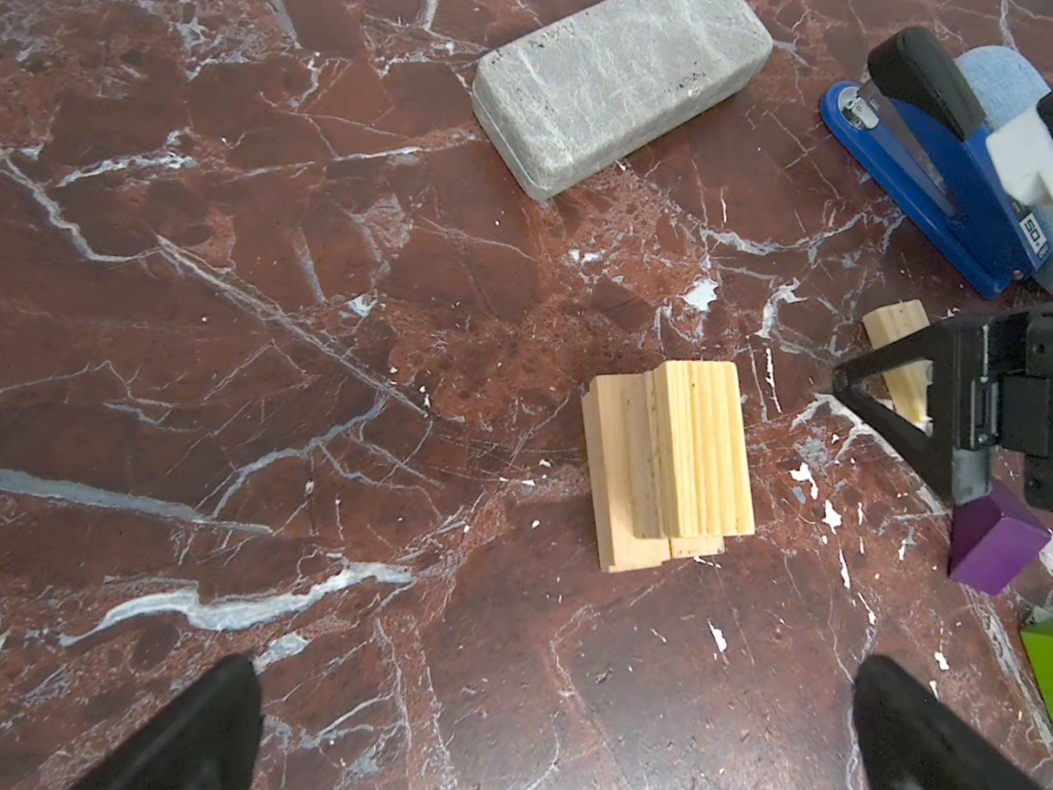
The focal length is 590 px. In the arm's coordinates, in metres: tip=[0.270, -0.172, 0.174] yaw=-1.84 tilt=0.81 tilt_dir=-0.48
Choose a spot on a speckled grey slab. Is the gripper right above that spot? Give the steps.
Speckled grey slab: at (620, 76)
Where the gripper would land: (471, 619)
Gap right in the image ≈ 0.062 m
Gap up in the image ≈ 0.239 m
Image right, in the arm's axes = (cos(yaw), sin(yaw)) = (cos(-1.84), sin(-1.84)) = (-0.266, -0.964)
Image up, in the arm's axes = (-sin(yaw), cos(yaw)) = (0.964, -0.266)
Move = gap right · image right + gap up · image up = 0.062 · (-0.266, -0.964) + 0.239 · (0.964, -0.266) = (0.214, -0.123) m
Target = tip + move = (0.270, -0.172) + (0.214, -0.123) = (0.484, -0.295) m
Distance to move = √(0.214² + (-0.123)²) = 0.247 m
Lined up (within 0.02 m)? 0.247 ≥ 0.02, so no
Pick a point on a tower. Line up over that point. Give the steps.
Tower: at (668, 464)
Where the gripper would land: (471, 619)
Gap right in the image ≈ 0.063 m
Gap up in the image ≈ 0.051 m
Image right, in the arm's axes = (cos(yaw), sin(yaw)) = (cos(-1.84), sin(-1.84)) = (-0.266, -0.964)
Image up, in the arm's axes = (-sin(yaw), cos(yaw)) = (0.964, -0.266)
Move = gap right · image right + gap up · image up = 0.063 · (-0.266, -0.964) + 0.051 · (0.964, -0.266) = (0.032, -0.074) m
Target = tip + move = (0.270, -0.172) + (0.032, -0.074) = (0.302, -0.246) m
Distance to move = √(0.032² + (-0.074)²) = 0.081 m
Lined up already (within 0.02 m)? 0.081 ≥ 0.02, so no
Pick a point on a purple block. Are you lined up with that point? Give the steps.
Purple block: at (998, 538)
Where the gripper would land: (471, 619)
Gap right in the image ≈ 0.253 m
Gap up in the image ≈ 0.029 m
Image right, in the arm's axes = (cos(yaw), sin(yaw)) = (cos(-1.84), sin(-1.84)) = (-0.266, -0.964)
Image up, in the arm's axes = (-sin(yaw), cos(yaw)) = (0.964, -0.266)
Move = gap right · image right + gap up · image up = 0.253 · (-0.266, -0.964) + 0.029 · (0.964, -0.266) = (-0.039, -0.252) m
Target = tip + move = (0.270, -0.172) + (-0.039, -0.252) = (0.231, -0.424) m
Distance to move = √((-0.039)² + (-0.252)²) = 0.255 m
Lined up (within 0.02 m)? 0.255 ≥ 0.02, so no
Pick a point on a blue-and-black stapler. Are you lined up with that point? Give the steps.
Blue-and-black stapler: at (924, 155)
Where the gripper would land: (471, 619)
Gap right in the image ≈ 0.258 m
Gap up in the image ≈ 0.236 m
Image right, in the arm's axes = (cos(yaw), sin(yaw)) = (cos(-1.84), sin(-1.84)) = (-0.266, -0.964)
Image up, in the arm's axes = (-sin(yaw), cos(yaw)) = (0.964, -0.266)
Move = gap right · image right + gap up · image up = 0.258 · (-0.266, -0.964) + 0.236 · (0.964, -0.266) = (0.159, -0.311) m
Target = tip + move = (0.270, -0.172) + (0.159, -0.311) = (0.429, -0.483) m
Distance to move = √(0.159² + (-0.311)²) = 0.349 m
Lined up (within 0.02 m)? 0.349 ≥ 0.02, so no
